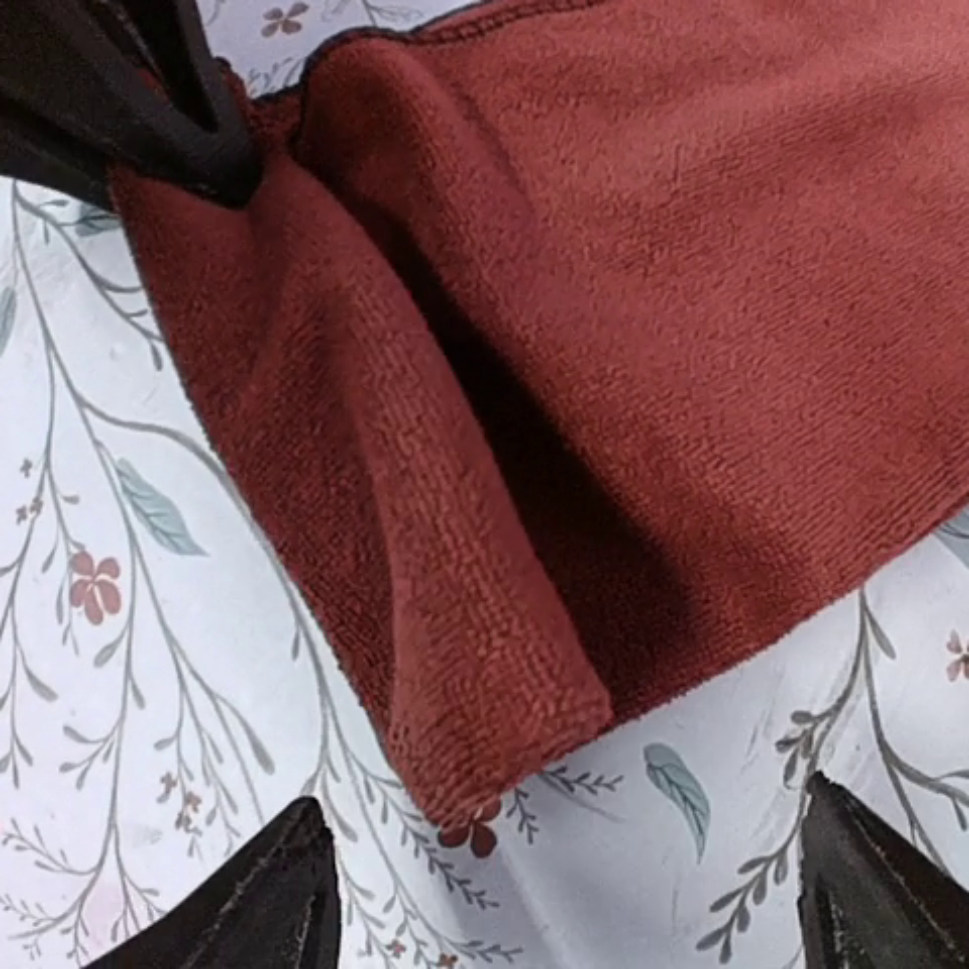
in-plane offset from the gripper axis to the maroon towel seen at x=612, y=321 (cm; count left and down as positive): (-0.8, -6.1)
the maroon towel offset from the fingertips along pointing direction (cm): 5.8
